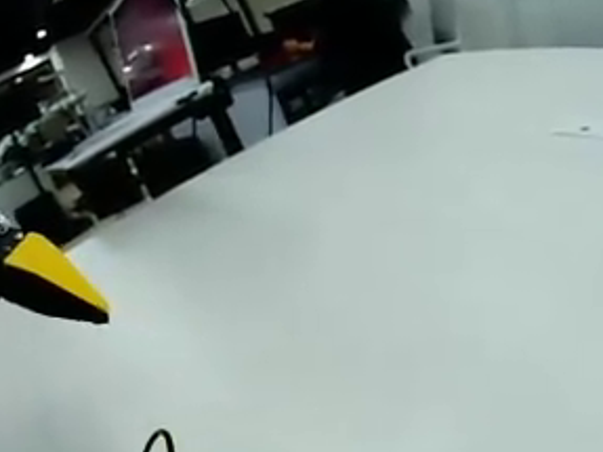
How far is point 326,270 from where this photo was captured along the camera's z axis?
0.963 feet

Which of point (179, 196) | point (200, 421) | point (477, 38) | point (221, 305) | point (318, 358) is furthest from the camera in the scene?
point (477, 38)

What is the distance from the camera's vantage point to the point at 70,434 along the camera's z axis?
0.202 meters

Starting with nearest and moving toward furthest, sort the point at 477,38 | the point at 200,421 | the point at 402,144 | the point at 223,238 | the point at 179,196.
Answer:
the point at 200,421
the point at 223,238
the point at 402,144
the point at 179,196
the point at 477,38

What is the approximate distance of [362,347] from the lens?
0.217 meters

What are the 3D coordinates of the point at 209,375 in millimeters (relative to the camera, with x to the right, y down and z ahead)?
(-48, 81, 227)

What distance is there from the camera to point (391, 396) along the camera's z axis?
18.3 centimetres

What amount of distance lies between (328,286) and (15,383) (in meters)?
0.236

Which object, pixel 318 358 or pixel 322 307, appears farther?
pixel 322 307

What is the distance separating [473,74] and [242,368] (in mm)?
719

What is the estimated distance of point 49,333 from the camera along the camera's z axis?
321mm

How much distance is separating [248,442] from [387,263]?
146 millimetres

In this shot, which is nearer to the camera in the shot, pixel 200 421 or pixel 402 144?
pixel 200 421

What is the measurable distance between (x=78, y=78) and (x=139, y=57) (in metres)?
4.567

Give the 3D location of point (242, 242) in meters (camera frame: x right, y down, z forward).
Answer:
(-0.050, 0.014, 0.372)

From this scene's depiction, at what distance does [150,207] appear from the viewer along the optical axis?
1.874ft

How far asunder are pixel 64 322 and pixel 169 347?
0.139 m

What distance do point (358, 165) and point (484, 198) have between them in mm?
169

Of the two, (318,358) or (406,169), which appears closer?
(318,358)

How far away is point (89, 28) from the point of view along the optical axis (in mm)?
4523

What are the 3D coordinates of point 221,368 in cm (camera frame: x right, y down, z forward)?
(-4.1, 7.7, 22.9)

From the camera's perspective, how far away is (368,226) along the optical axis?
0.336 metres

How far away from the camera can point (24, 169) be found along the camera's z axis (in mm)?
3116
